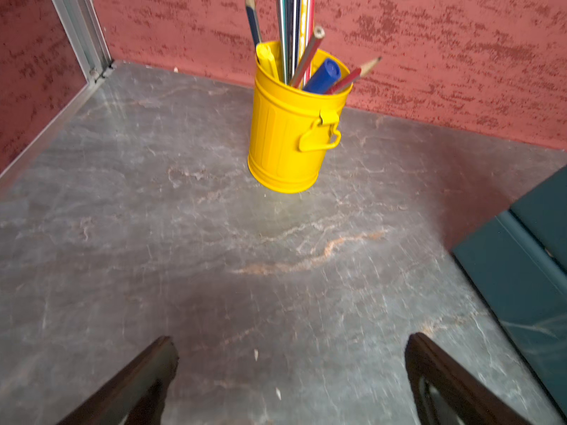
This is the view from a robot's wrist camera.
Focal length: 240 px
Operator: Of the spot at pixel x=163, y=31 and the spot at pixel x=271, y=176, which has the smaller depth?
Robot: the spot at pixel x=271, y=176
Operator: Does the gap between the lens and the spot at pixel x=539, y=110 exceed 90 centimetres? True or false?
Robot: false
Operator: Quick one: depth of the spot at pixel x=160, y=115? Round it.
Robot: around 32 centimetres
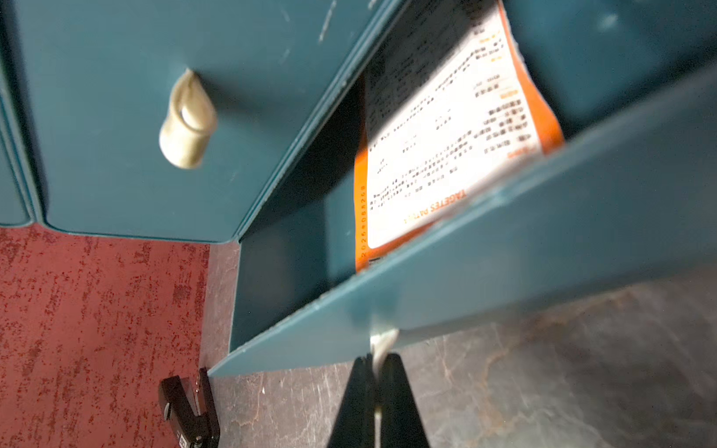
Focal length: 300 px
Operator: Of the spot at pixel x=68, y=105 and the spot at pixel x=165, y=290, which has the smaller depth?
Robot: the spot at pixel x=68, y=105
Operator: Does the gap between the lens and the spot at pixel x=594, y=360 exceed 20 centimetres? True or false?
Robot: false
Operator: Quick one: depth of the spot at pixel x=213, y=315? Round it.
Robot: around 54 centimetres
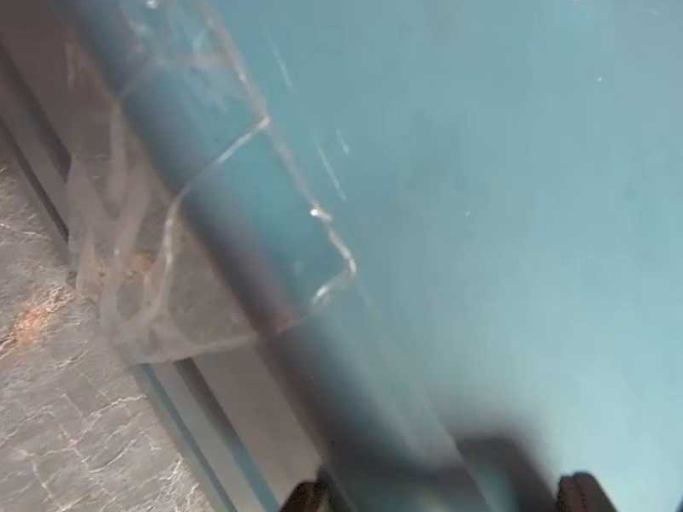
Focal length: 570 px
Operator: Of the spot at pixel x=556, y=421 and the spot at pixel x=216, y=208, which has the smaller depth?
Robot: the spot at pixel x=216, y=208
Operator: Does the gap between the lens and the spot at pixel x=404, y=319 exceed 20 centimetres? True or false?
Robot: false
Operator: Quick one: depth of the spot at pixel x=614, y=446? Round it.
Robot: around 11 centimetres
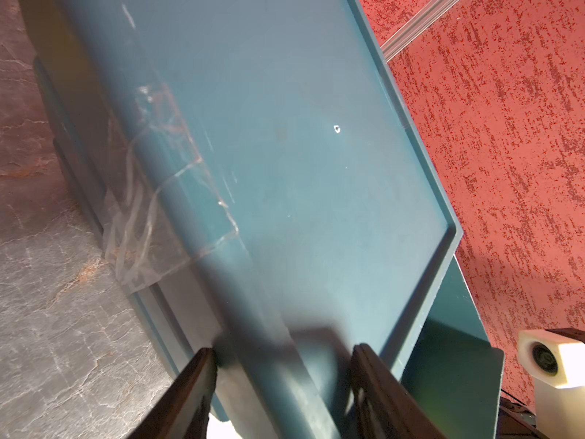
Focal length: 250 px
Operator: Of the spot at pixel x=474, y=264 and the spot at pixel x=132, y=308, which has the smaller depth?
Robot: the spot at pixel x=132, y=308
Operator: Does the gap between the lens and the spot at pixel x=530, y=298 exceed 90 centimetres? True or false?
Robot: false
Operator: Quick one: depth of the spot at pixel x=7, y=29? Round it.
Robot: around 23 centimetres
